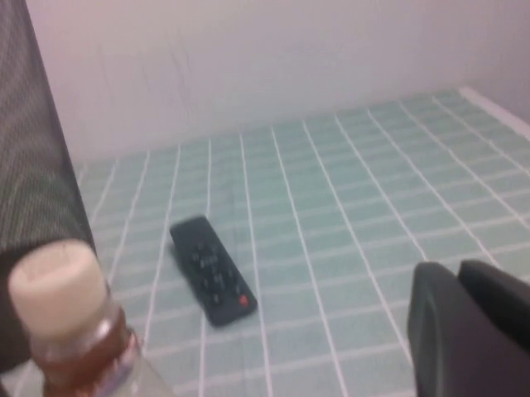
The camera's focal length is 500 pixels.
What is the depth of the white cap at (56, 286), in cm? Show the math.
Real size ≈ 3.9 cm
Opposite edges: (41, 247), (75, 332)
Size in the image = √((75 - 41)² + (332 - 247)²) = 92 px
Depth = focal length × real size / size in the image = 500 × 3.9 / 92 = 21.2 cm
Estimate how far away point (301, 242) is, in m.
0.505
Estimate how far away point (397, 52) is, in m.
0.744
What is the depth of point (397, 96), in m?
0.777
